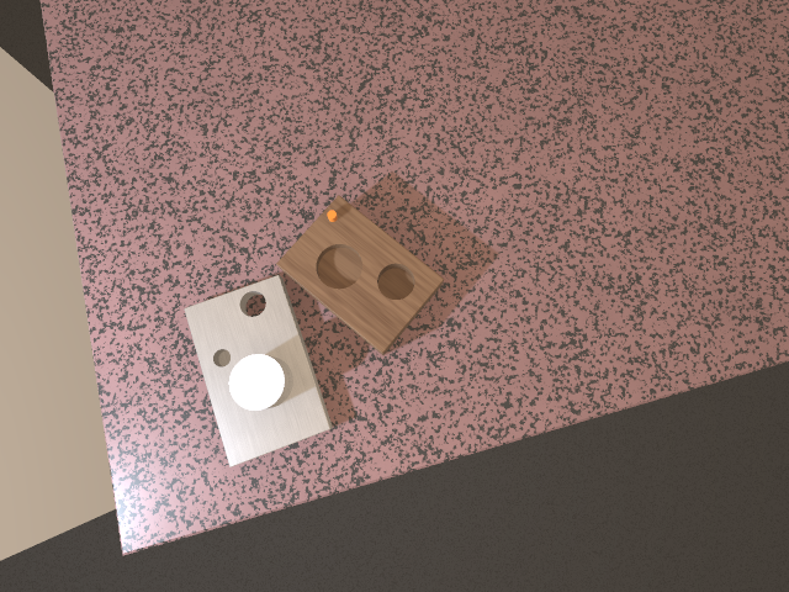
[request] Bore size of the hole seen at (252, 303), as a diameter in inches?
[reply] About 0.8 inches.
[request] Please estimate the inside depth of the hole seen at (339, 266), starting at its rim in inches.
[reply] About 0.4 inches.
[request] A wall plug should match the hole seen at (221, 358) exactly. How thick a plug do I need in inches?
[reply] About 0.5 inches.
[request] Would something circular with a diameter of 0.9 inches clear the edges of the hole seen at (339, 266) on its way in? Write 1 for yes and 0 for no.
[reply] 1
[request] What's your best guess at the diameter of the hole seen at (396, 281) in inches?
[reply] About 1.1 inches.
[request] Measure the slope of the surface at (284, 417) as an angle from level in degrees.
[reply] About 0°.
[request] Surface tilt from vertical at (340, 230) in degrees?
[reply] About 90°.
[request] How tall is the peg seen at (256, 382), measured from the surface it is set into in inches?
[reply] About 1.1 inches.
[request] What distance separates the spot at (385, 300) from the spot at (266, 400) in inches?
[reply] About 4.2 inches.
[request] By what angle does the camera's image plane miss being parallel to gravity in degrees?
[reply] About 79°.
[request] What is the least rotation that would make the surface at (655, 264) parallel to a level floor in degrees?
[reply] About 0°.
